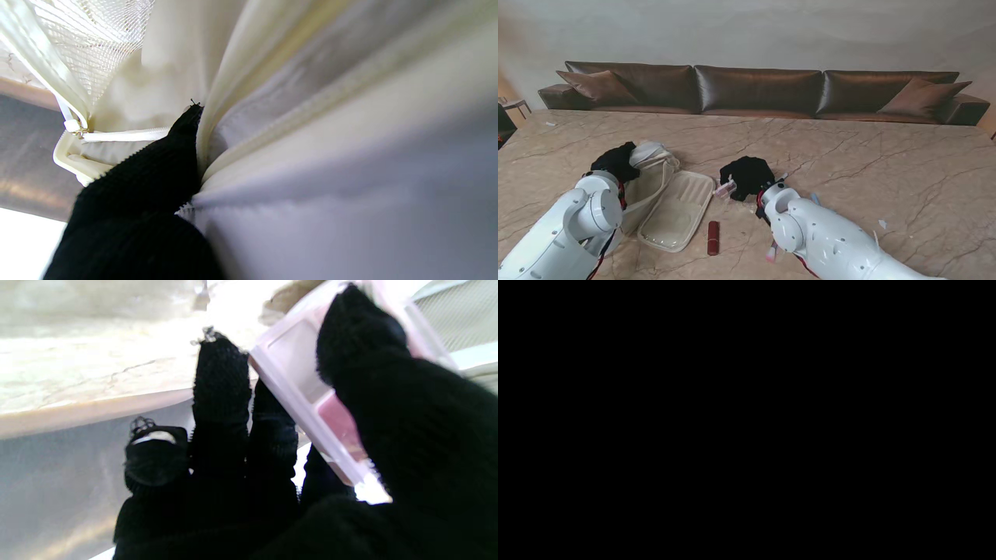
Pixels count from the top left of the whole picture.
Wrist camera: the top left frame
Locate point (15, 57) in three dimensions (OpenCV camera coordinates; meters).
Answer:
(-0.331, -0.130, 0.301)

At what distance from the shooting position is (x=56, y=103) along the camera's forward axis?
40.3 cm

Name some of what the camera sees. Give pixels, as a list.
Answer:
- cream fabric (310, 116)

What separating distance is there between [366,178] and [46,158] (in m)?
0.489

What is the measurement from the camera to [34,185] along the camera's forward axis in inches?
13.66

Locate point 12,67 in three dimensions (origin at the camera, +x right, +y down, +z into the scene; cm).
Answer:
(-37.6, -13.0, 33.7)

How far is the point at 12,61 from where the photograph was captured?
317 millimetres

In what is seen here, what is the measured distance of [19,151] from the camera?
359 millimetres

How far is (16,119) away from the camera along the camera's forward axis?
14.80 inches

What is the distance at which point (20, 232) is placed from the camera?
1.052 ft

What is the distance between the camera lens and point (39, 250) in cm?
31.9

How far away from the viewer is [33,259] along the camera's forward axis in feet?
1.028
